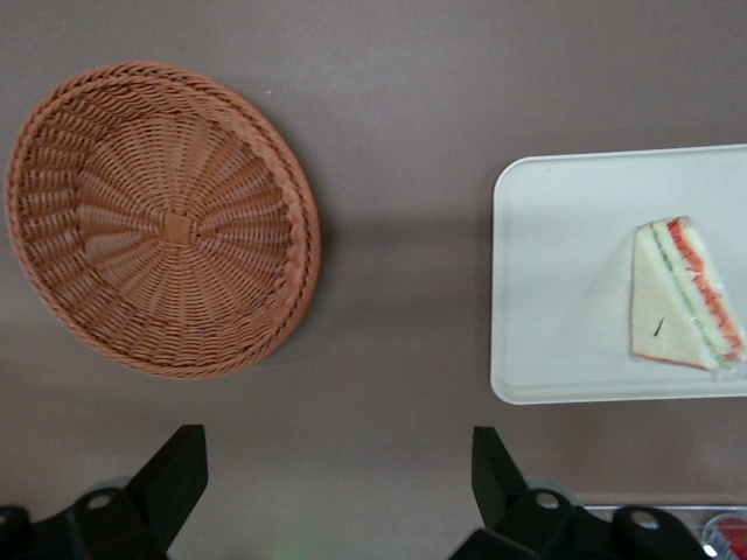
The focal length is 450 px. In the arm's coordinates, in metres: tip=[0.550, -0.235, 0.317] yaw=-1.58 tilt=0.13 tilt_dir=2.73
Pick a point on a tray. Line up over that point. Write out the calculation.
Tray: pixel (550, 349)
Going straight down, the gripper lands at: (378, 250)
Error right in the picture ≈ 0.187 m
Error up in the picture ≈ -0.110 m
Picture right, in the arm's axes = (cos(yaw), sin(yaw)) = (cos(-1.58), sin(-1.58)) = (-0.009, -1.000)
Picture up, in the arm's axes = (-sin(yaw), cos(yaw)) = (1.000, -0.009)
Move = error right × picture right + error up × picture up = 0.187 × (-0.009, -1.000) + (-0.110) × (1.000, -0.009) = (-0.112, -0.186) m
Goal = tip + move = (0.550, -0.235) + (-0.112, -0.186) = (0.438, -0.421) m
Distance to move = √((-0.112)² + (-0.186)²) = 0.217 m
Lined up to begin with (within 0.02 m)? 0.217 ≥ 0.02, so no
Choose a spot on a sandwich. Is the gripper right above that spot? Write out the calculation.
Sandwich: pixel (683, 299)
Going straight down, the gripper lands at: (378, 250)
Error right in the picture ≈ 0.275 m
Error up in the picture ≈ -0.030 m
Picture right, in the arm's axes = (cos(yaw), sin(yaw)) = (cos(-1.58), sin(-1.58)) = (-0.009, -1.000)
Picture up, in the arm's axes = (-sin(yaw), cos(yaw)) = (1.000, -0.009)
Move = error right × picture right + error up × picture up = 0.275 × (-0.009, -1.000) + (-0.030) × (1.000, -0.009) = (-0.032, -0.275) m
Goal = tip + move = (0.550, -0.235) + (-0.032, -0.275) = (0.518, -0.510) m
Distance to move = √((-0.032)² + (-0.275)²) = 0.277 m
Lined up (within 0.02 m)? 0.277 ≥ 0.02, so no
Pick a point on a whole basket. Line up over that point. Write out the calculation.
Whole basket: pixel (163, 223)
Going straight down, the gripper lands at: (378, 250)
Error right in the picture ≈ -0.214 m
Error up in the picture ≈ 0.030 m
Picture right, in the arm's axes = (cos(yaw), sin(yaw)) = (cos(-1.58), sin(-1.58)) = (-0.009, -1.000)
Picture up, in the arm's axes = (-sin(yaw), cos(yaw)) = (1.000, -0.009)
Move = error right × picture right + error up × picture up = -0.214 × (-0.009, -1.000) + 0.030 × (1.000, -0.009) = (0.032, 0.214) m
Goal = tip + move = (0.550, -0.235) + (0.032, 0.214) = (0.582, -0.021) m
Distance to move = √(0.032² + 0.214²) = 0.216 m
Lined up to begin with (within 0.02 m)? 0.216 ≥ 0.02, so no
